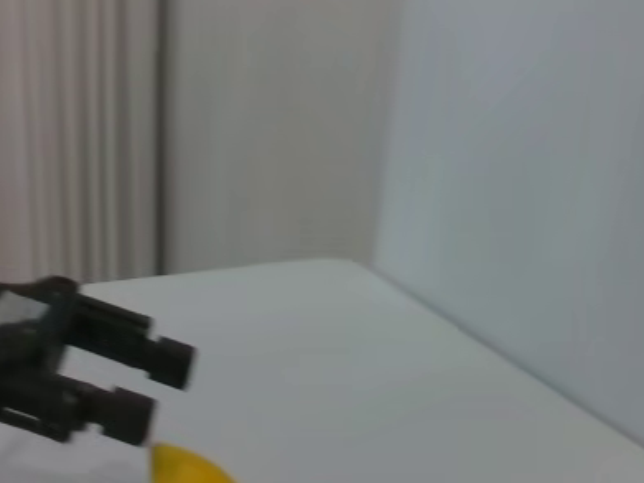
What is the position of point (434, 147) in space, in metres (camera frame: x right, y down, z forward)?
(0.083, -0.070, 0.751)

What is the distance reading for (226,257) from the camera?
119.9cm

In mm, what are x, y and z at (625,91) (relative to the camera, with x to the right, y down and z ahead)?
(169, -84, 575)

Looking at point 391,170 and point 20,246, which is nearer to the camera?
point 391,170

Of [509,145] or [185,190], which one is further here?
[185,190]

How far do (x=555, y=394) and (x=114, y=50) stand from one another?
1.002 meters

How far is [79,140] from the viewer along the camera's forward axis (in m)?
1.477

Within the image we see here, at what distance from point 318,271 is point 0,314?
0.472 metres

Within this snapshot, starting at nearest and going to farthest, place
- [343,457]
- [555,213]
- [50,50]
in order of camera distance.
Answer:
1. [343,457]
2. [555,213]
3. [50,50]

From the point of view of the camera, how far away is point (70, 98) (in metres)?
1.445

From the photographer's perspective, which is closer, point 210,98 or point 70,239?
point 210,98

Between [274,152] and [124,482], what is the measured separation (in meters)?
0.568

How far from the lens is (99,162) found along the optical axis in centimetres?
150.4

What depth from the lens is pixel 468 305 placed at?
2.380 ft

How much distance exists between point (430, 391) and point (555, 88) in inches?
7.94

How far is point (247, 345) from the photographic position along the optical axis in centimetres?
67.3

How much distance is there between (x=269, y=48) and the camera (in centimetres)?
101.7

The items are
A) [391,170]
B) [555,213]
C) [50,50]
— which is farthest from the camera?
[50,50]

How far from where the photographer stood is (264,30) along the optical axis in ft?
3.369

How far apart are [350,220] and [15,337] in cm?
54.9

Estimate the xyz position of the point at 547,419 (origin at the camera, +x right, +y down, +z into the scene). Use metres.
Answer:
(0.132, 0.104, 0.598)

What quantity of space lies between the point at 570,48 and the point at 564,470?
0.248 metres

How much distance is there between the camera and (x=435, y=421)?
58.7cm
